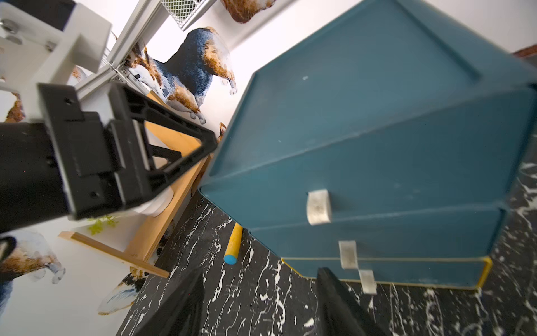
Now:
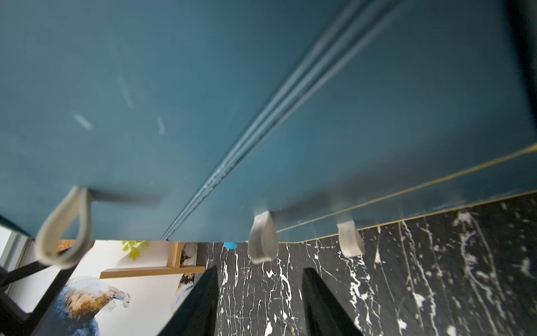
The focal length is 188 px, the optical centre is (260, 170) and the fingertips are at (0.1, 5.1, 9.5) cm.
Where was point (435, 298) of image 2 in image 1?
out of view
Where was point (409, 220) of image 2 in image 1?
[398, 284]
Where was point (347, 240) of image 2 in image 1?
[367, 282]
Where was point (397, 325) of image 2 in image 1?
out of view
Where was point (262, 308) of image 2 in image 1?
[245, 327]
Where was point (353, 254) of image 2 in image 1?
[370, 292]
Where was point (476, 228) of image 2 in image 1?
[435, 300]
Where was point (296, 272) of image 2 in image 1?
[295, 301]
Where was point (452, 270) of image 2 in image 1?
[419, 322]
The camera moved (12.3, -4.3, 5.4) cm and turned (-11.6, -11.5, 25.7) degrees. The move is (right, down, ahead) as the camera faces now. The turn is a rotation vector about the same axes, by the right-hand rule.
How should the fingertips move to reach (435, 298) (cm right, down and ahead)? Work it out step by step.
Match in image 1: out of view, so can't triangulate
Depth by eye ≈ 12.1 cm
Right of the camera ≈ 11.3 cm
Down from the camera ≈ 7.7 cm
From the fingertips = (right, down, depth) - fingertips = (11.3, 7.7, 12.1) - (0.1, 5.1, 9.5) = (11.2, 2.6, 2.6) cm
Would closing now pinch that exact spot? no
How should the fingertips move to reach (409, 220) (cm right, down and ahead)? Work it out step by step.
Match in image 1: (398, 284)
Lens distortion: small
Corrected for the turn = (398, 284) rotated by (11.6, 11.5, -25.7) degrees = (488, 170)
Shift in x = 488 - 409 = 79 px
Pixels from centre = 488 - 260 = 228 px
Depth = (focal length * move right - pixels from centre * move ahead) / shift = (188 * 12.3 - 228 * 5.4) / 79 = (2312.4 - 1231.2) / 79 = 1081.2 / 79 = 13.7 cm
Right of the camera ≈ 10.9 cm
Down from the camera ≈ 3.4 cm
From the fingertips = (right, down, depth) - fingertips = (10.9, 3.4, 13.7) - (0.1, 5.1, 9.5) = (10.8, -1.7, 4.2) cm
Would closing now pinch that exact spot? no
